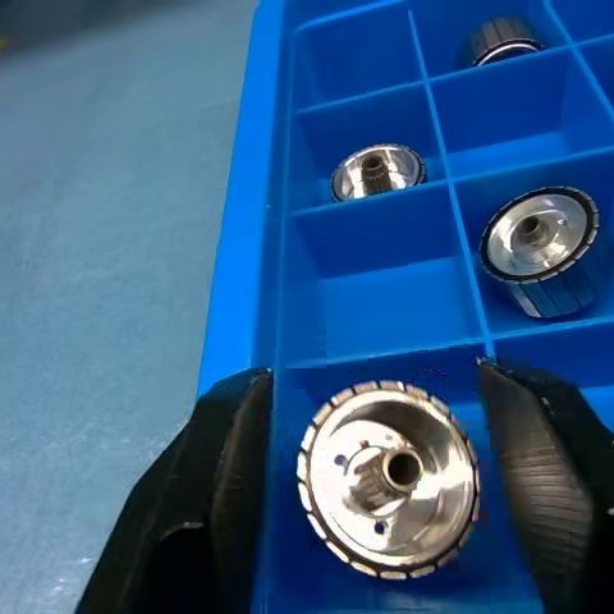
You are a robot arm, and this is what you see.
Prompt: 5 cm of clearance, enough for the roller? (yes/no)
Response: yes

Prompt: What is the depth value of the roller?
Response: Approximately 10.5 cm.

